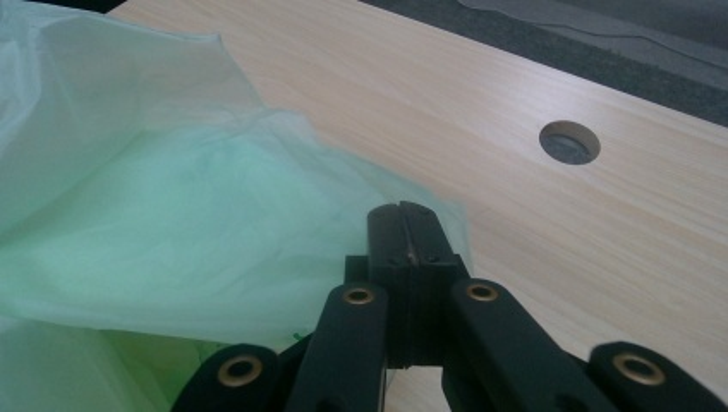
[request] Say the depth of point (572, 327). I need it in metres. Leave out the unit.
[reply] 0.242
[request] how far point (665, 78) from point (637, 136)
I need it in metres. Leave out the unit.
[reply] 1.300
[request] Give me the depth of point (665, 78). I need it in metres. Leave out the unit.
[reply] 1.272
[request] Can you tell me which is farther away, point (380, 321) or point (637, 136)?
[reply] point (637, 136)
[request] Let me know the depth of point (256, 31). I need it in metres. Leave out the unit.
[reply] 0.430
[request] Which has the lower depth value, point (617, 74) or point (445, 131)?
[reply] point (445, 131)
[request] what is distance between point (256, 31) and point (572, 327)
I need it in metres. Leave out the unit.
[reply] 0.427
